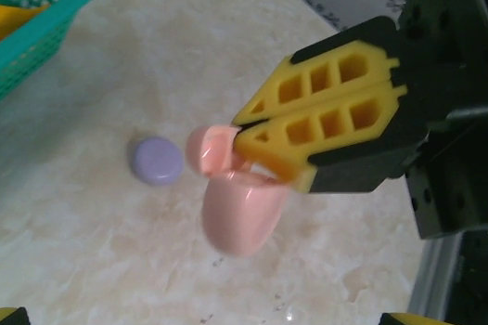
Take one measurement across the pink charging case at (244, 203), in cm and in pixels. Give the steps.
Physical size ≈ 5.0 cm
Opposite edges: (226, 126), (256, 250)
Size in the image = √((256 − 226)² + (250 − 126)²) = 128 px
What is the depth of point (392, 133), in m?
0.12
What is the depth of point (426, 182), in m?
0.15
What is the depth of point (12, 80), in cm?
31.2
